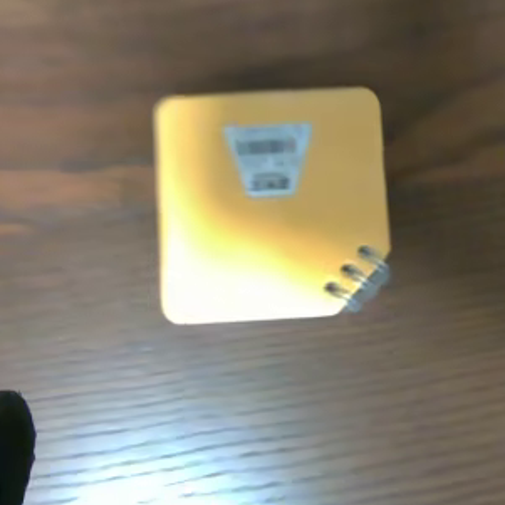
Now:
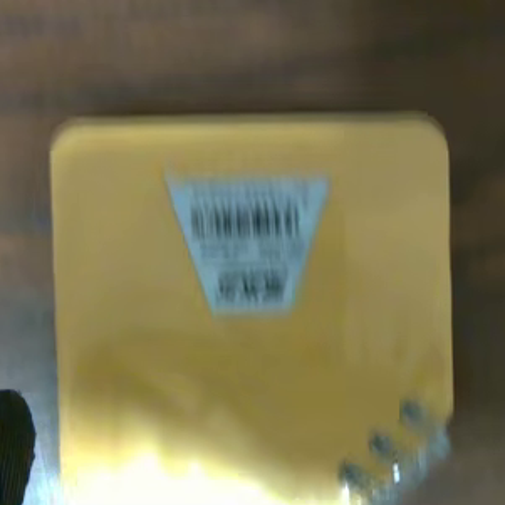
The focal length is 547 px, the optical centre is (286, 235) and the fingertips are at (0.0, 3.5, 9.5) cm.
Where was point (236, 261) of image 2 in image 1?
[261, 168]
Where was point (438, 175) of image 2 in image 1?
[374, 119]
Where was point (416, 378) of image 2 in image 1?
[367, 231]
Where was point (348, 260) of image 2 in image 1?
[324, 167]
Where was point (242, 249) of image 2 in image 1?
[264, 162]
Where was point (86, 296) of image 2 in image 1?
[177, 189]
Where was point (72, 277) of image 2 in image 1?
[171, 179]
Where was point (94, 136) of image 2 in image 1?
[182, 103]
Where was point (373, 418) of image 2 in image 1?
[342, 253]
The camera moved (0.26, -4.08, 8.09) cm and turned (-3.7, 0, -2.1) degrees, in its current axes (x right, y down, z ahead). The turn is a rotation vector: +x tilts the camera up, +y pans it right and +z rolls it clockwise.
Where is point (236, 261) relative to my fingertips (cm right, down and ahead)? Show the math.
Match in image 1: (261, 168)
Lens distortion: small
Corrected for the turn = (261, 168) rotated by (3.7, 0, 2.1) degrees = (264, 131)
Disparity in y = 131 - 261 = -130 px
Pixels from centre = 131 - 235 = -104 px
Depth = (focal length * move down - pixels from centre * move ahead) / disparity = (547 * (-4.08) - (-104) * 8.09) / (-130) = (-2231.76 - (-841.36)) / (-130) = -1390.4 / (-130) = 10.7 cm
Right of the camera = (x - centre x) * depth / focal length = (236 - 286) * 10.7 / 547 = -1.0 cm
Down from the camera = (y - centre y) * depth / focal length = (261 - 235) * 10.7 / 547 = 0.5 cm
From the fingertips = (right, down, depth) - fingertips = (-1.0, 0.5, 10.7) - (0.0, 3.5, 9.5) = (-1.0, -3.0, 1.2) cm
Between the fingers? no
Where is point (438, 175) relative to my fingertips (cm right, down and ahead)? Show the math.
Match in image 1: (374, 119)
Lens distortion: small
Corrected for the turn = (374, 119) rotated by (3.7, 0, 2.1) degrees = (380, 85)
Disparity in y = 85 - 175 = -90 px
Pixels from centre = 85 - 235 = -150 px
Depth = (focal length * move down - pixels from centre * move ahead) / disparity = (547 * (-4.08) - (-150) * 8.09) / (-90) = (-2231.76 - (-1213.5)) / (-90) = -1018.26 / (-90) = 11.3 cm
Right of the camera = (x - centre x) * depth / focal length = (438 - 286) * 11.3 / 547 = 3.1 cm
Down from the camera = (y - centre y) * depth / focal length = (175 - 235) * 11.3 / 547 = -1.2 cm
From the fingertips = (right, down, depth) - fingertips = (3.1, -1.2, 11.3) - (0.0, 3.5, 9.5) = (3.1, -4.7, 1.8) cm
Between the fingers? no
